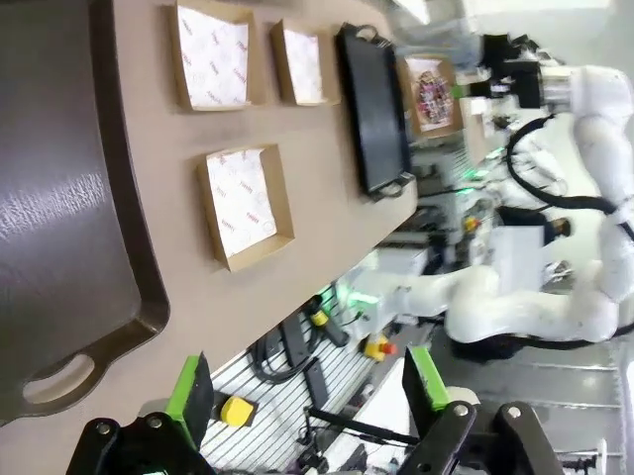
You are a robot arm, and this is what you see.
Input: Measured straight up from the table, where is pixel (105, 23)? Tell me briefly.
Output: It's 0.027 metres up.
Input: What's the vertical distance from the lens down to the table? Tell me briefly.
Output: It's 0.352 metres up.
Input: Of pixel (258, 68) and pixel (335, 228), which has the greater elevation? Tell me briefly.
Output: Pixel (258, 68) is higher.
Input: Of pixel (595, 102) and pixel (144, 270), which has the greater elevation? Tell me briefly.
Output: Pixel (595, 102) is higher.
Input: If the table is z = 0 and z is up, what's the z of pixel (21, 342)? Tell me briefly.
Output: Its height is 0.000 metres.
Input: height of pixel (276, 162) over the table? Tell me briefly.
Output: Its height is 0.020 metres.
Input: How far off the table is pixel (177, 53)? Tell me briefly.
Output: Its height is 0.018 metres.
